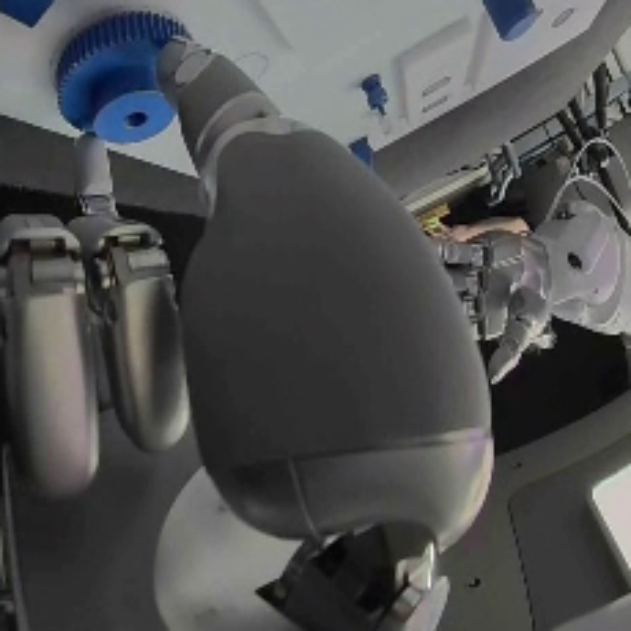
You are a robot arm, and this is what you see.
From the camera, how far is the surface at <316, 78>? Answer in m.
approximately 0.191 m
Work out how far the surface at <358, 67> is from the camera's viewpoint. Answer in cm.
approximately 19.8 cm
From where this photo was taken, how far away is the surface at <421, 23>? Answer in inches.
approximately 7.2 in
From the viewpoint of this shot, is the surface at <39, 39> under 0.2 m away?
yes
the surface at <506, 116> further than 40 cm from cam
yes
